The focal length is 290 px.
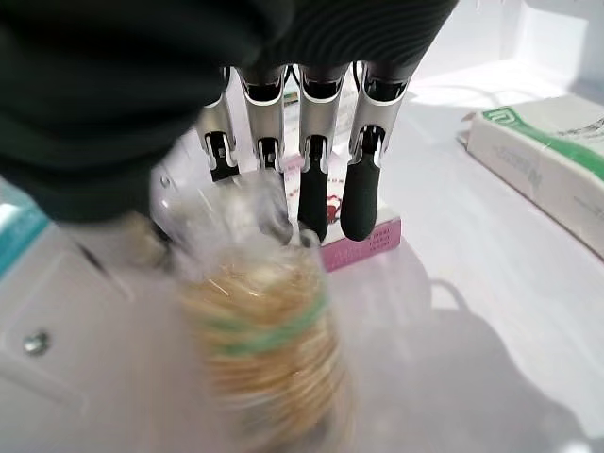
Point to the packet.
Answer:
(260, 350)

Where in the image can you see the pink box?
[367,243]

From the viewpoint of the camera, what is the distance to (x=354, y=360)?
0.533 ft
